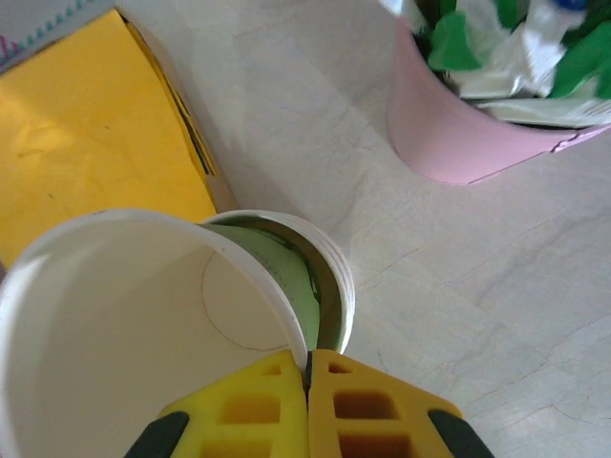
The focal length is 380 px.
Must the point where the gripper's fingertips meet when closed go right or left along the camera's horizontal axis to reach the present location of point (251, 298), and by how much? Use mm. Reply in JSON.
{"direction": "left", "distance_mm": 22}

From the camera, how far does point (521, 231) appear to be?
0.269m

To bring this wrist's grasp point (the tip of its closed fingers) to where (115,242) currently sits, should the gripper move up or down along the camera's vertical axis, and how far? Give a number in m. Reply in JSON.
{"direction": "up", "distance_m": 0.031}

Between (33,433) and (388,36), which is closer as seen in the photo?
(33,433)

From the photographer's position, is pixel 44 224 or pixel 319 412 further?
pixel 44 224

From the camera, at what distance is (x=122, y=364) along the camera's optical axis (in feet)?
0.424

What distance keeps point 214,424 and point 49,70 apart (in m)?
0.318

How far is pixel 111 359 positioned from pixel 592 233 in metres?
0.303

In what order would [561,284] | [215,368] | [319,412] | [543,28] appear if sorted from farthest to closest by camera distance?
[561,284] > [215,368] > [543,28] > [319,412]

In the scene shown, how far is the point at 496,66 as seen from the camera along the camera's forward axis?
0.092 meters

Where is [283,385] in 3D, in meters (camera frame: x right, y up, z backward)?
(-0.003, -0.030, -0.072)

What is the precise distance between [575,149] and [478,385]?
0.601ft

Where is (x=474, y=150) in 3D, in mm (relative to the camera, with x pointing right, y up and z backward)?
(76, 35, -163)

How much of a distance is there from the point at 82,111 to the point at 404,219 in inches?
10.37

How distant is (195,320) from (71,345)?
48 mm

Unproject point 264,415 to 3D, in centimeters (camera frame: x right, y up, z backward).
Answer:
(-0.7, -3.6, -7.2)

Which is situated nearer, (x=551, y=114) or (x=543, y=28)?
(x=543, y=28)

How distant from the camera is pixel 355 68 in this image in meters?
0.292

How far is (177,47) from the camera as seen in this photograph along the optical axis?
321 millimetres

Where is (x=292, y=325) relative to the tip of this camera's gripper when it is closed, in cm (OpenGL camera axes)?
(-0.3, 1.5, 1.2)

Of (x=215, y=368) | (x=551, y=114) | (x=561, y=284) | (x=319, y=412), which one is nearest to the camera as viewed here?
(x=319, y=412)

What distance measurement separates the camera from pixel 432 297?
282mm

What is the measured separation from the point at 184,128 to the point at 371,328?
211 mm

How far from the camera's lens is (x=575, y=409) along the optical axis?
264 mm

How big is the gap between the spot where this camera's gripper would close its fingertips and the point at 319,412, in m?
0.031

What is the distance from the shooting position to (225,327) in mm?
160

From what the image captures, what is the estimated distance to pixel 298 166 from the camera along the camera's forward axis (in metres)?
0.301
